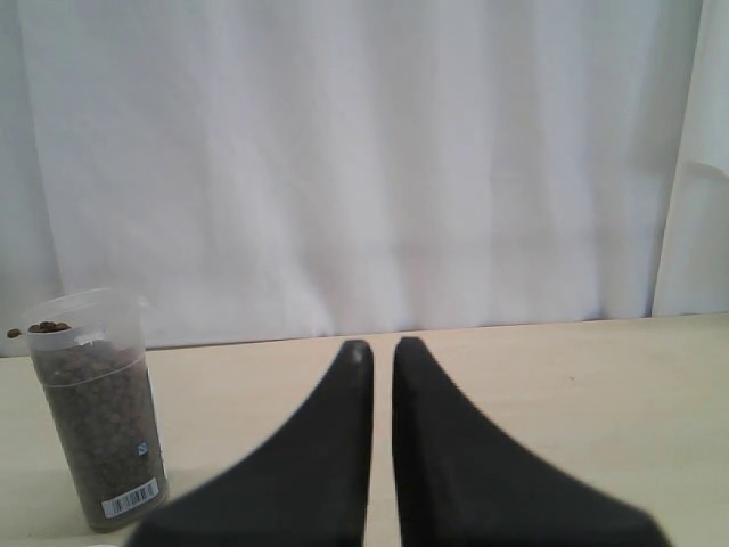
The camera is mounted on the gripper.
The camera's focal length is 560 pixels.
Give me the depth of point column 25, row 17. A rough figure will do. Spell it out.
five hundred ninety-eight millimetres
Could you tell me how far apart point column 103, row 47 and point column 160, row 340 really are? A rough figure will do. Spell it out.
three hundred fifty-four millimetres
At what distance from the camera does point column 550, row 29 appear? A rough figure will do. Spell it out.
six hundred sixteen millimetres
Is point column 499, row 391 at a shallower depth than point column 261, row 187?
yes
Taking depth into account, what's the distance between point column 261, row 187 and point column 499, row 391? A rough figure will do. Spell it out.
three hundred fifty-one millimetres
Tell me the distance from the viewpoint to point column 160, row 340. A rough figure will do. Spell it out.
seven hundred twenty-seven millimetres
